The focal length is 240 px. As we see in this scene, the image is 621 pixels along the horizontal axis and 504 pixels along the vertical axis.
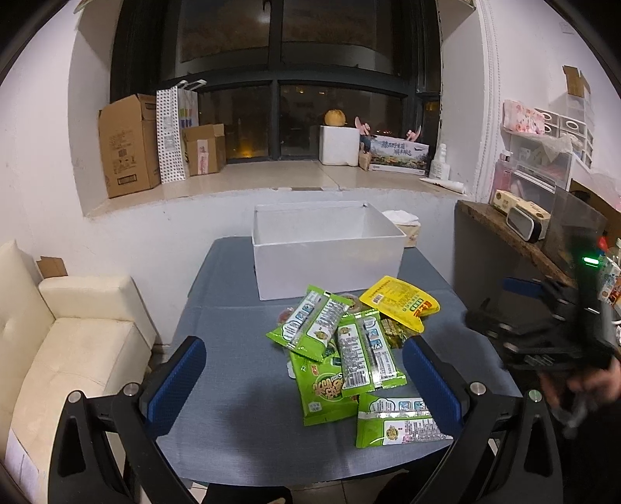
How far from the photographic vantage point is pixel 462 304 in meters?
0.434

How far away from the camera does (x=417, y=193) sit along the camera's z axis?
706 mm

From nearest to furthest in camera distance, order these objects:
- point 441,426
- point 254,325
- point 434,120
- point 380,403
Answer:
point 441,426 < point 380,403 < point 254,325 < point 434,120

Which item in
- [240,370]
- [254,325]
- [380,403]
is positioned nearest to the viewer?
[380,403]

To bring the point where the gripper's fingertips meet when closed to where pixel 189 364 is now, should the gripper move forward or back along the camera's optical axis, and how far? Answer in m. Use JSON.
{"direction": "back", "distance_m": 0.044}

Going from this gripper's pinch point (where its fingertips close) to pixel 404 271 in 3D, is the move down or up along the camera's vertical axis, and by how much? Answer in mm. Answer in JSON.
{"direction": "up", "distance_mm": 29}

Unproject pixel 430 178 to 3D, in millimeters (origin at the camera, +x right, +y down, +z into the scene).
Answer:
(523, -379, 859)

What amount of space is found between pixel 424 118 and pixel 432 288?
1.035 metres

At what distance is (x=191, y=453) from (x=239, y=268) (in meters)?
0.405

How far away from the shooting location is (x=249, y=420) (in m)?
0.252

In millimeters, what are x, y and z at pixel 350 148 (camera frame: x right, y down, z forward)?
(195, -529, 941)

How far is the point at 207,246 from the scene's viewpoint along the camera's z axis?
0.709m

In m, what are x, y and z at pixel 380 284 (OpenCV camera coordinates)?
(0.135, 0.029, 0.420)

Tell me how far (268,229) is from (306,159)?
696 mm

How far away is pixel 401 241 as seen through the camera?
42.7cm

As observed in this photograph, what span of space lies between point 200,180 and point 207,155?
0.448 ft

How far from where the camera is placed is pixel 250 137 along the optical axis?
1.031 metres

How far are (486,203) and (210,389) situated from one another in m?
1.080

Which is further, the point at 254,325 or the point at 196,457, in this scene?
the point at 254,325

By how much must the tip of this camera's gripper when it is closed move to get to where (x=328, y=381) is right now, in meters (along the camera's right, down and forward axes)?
(0.029, 0.109, 0.150)

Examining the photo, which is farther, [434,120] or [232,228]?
[434,120]

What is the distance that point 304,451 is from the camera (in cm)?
22.1

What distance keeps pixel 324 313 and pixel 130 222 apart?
2.277 ft

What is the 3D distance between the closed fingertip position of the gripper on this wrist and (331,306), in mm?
240

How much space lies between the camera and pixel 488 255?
0.912 m

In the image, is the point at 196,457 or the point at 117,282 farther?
the point at 117,282

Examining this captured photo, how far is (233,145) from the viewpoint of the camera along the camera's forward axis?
1042mm
